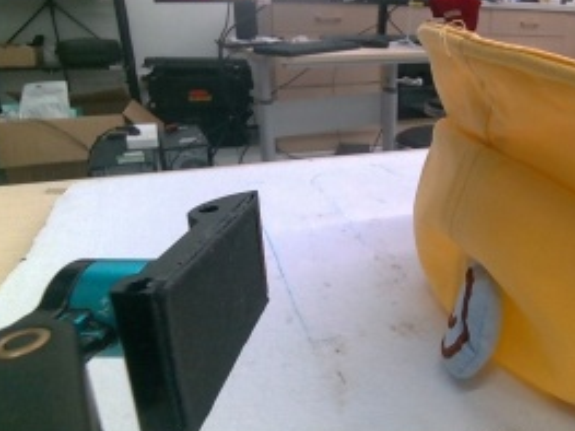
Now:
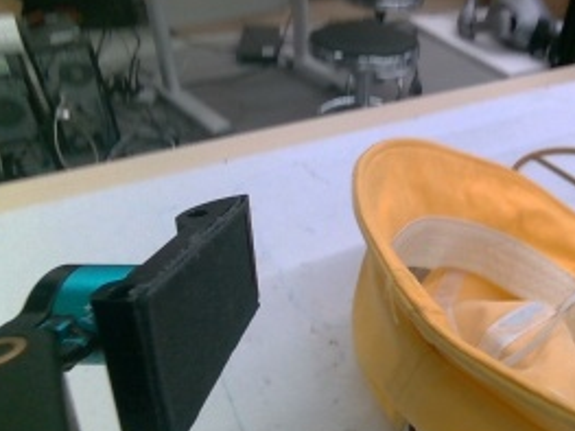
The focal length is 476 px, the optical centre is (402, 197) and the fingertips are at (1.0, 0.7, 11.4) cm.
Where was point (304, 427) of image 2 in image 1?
[361, 317]
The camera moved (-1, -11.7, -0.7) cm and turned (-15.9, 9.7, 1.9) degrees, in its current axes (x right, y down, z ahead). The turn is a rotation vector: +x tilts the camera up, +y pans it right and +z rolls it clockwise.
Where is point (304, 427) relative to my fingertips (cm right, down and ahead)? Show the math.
In image 1: (361, 317)
Lens distortion: small
With the camera's turn undone = (361, 317) rotated by (15.9, -9.7, -1.9) degrees = (282, 186)
Disparity in y = 186 - 427 = -241 px
Pixels from centre = 186 - 197 = -11 px
Depth = (focal length * move down - pixels from centre * move ahead) / disparity = (476 * (-11.7) - (-11) * (-0.7)) / (-241) = (-5569.2 - 7.7) / (-241) = -5576.9 / (-241) = 23.1 cm
Right of the camera = (x - centre x) * depth / focal length = (304 - 402) * 23.1 / 476 = -4.8 cm
Down from the camera = (y - centre y) * depth / focal length = (427 - 197) * 23.1 / 476 = 11.2 cm
From the fingertips = (right, down, depth) - fingertips = (-4.8, 11.2, 23.1) - (1.0, 0.7, 11.4) = (-5.8, 10.5, 11.7) cm
Between the fingers? no
